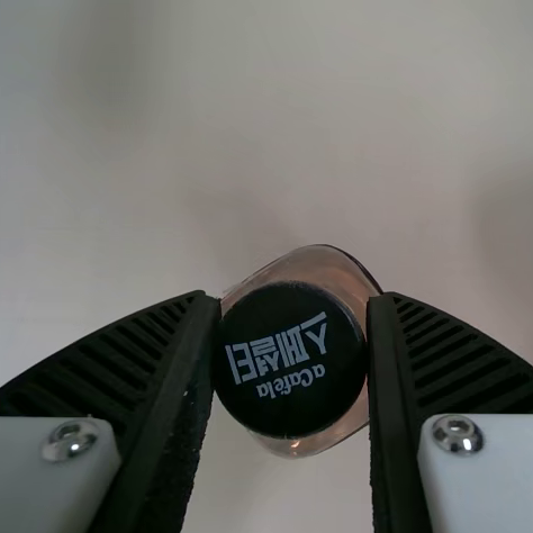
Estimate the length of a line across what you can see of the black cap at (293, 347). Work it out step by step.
Actual size ≈ 3.8 cm
Edges: (277, 436), (306, 284)
Apparent size = √((306 − 277)² + (436 − 284)²) = 155 px
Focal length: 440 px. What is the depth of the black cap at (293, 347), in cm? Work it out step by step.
Distance = focal length × actual size / apparent size = 440 × 3.8 / 155 = 10.8 cm
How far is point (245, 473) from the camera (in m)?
0.262
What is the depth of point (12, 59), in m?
0.318
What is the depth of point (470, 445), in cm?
6.4
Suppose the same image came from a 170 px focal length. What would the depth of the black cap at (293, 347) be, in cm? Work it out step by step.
Distance = focal length × actual size / apparent size = 170 × 3.8 / 155 = 4.2 cm
